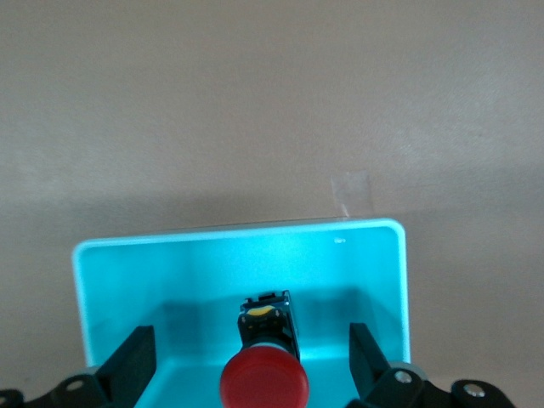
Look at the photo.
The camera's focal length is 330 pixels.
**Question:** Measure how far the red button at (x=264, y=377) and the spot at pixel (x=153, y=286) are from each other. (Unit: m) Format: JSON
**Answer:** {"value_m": 0.102}

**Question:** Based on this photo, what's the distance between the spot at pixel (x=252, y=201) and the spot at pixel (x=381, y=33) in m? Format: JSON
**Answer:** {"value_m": 0.130}

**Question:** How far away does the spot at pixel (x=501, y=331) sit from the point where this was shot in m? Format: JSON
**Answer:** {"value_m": 0.214}

